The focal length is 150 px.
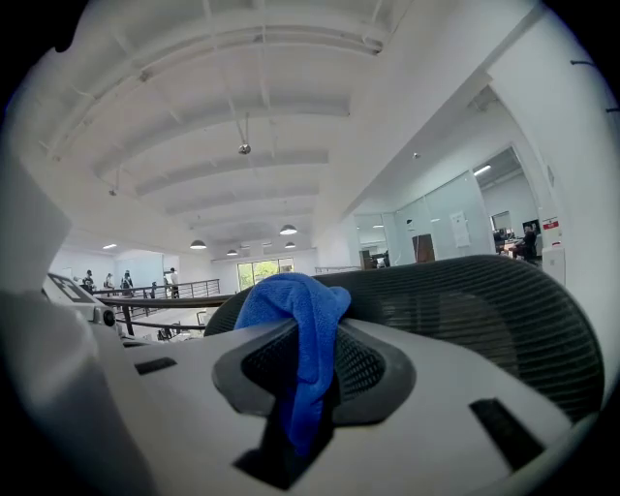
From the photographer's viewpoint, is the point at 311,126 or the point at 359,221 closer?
the point at 311,126

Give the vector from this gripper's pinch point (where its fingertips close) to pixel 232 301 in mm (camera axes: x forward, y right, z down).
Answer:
(63, -97, 18)

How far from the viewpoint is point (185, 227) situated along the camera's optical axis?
4.755m

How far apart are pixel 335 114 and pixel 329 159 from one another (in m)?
1.325

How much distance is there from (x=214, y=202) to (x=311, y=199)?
3198 millimetres

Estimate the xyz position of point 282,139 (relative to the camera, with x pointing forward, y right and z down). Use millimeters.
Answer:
(2587, -638, -2227)

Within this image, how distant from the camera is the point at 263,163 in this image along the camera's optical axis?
3169 millimetres

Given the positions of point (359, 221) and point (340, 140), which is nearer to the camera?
point (340, 140)

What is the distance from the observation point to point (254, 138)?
241.4cm

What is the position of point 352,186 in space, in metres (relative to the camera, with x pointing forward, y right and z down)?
(2.504, 0.701, -1.102)

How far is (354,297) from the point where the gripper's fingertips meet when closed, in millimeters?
46

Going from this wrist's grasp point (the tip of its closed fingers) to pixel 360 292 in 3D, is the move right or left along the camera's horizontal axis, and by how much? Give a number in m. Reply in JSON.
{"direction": "right", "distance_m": 0.049}

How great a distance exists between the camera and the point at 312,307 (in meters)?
0.090

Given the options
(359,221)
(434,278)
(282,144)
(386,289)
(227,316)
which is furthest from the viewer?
(359,221)

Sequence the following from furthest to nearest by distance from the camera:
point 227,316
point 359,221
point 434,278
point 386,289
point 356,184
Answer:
1. point 359,221
2. point 356,184
3. point 227,316
4. point 386,289
5. point 434,278

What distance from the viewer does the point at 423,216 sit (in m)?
3.014

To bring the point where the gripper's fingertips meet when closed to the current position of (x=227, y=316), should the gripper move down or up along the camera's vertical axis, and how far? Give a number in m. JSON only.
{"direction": "down", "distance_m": 0.033}

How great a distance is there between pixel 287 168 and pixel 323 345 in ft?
13.159

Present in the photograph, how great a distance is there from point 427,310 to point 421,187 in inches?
155.78

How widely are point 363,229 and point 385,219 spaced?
0.742m

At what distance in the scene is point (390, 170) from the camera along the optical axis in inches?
64.85

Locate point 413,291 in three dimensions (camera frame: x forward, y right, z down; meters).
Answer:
(0.092, 0.072, 0.032)

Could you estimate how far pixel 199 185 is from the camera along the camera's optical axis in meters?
3.267

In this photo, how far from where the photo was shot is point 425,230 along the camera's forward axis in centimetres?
300.8

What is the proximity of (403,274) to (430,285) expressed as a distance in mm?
26

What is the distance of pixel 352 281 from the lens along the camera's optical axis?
13.9cm

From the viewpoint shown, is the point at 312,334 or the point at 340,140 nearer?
the point at 312,334
